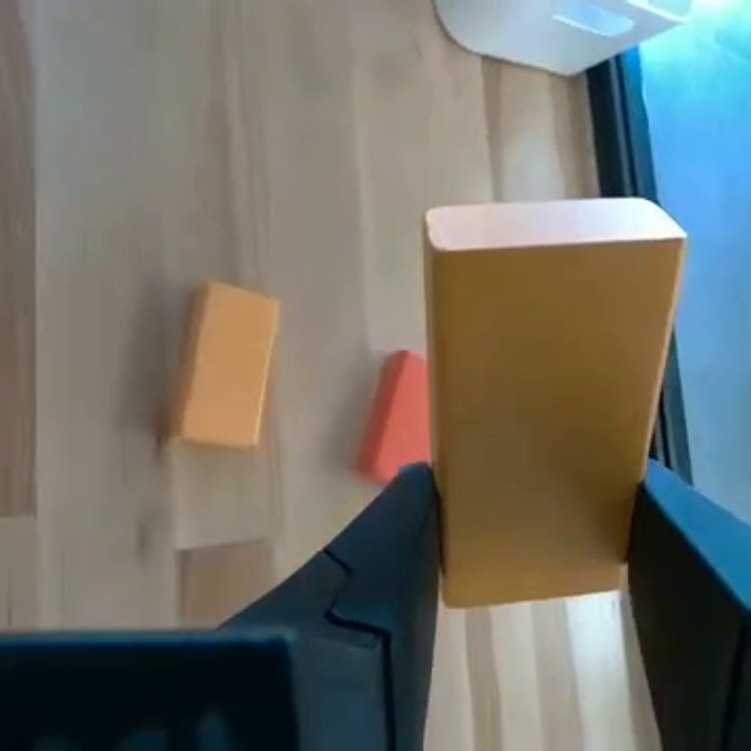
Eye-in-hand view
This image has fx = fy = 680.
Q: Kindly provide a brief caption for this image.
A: A gripper grasping a block over a wooden surface.
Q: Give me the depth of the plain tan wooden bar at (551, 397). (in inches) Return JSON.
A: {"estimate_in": 3.4}
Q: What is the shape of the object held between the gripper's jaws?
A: It is a rectangular block.
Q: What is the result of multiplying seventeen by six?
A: The result is 102.
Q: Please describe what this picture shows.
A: A dark gripper holds a tan block above a light wooden surface, on which an orange block and a red block lie, with part of a white container visible at the top.
